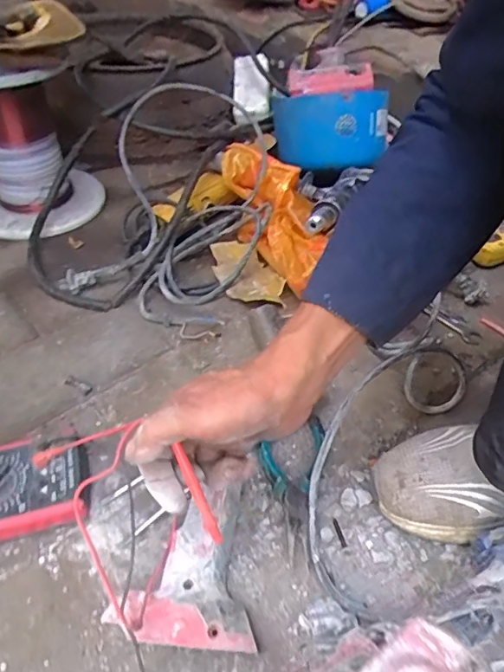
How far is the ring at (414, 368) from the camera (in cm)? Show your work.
Opposite edges: (434, 346), (434, 415)
Real size ≈ 7.4 cm
Size in pixels = 415 − 346 = 69 px
Focal length ≈ 500 px
Distance = focal length × real size ÷ size in pixels = 500 × 7.4 ÷ 69 = 53.6 cm
